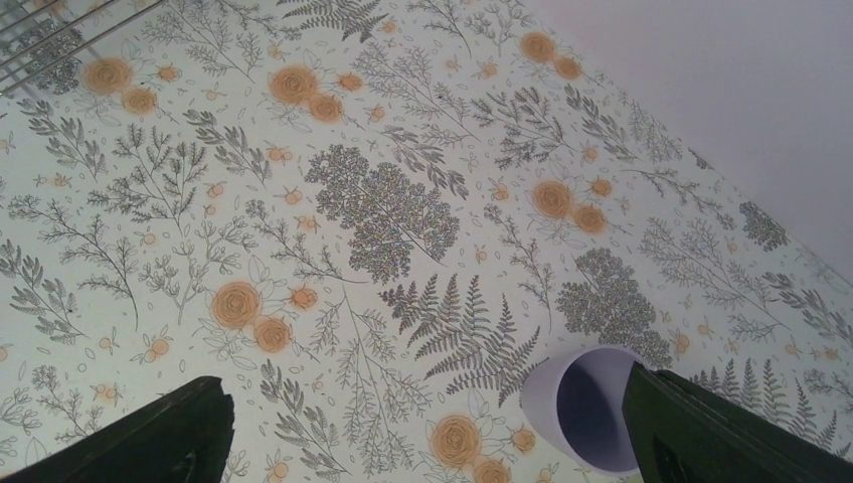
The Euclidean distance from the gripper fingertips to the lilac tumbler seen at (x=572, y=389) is 289 mm.
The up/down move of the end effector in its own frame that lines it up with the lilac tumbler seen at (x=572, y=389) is 182 mm down.
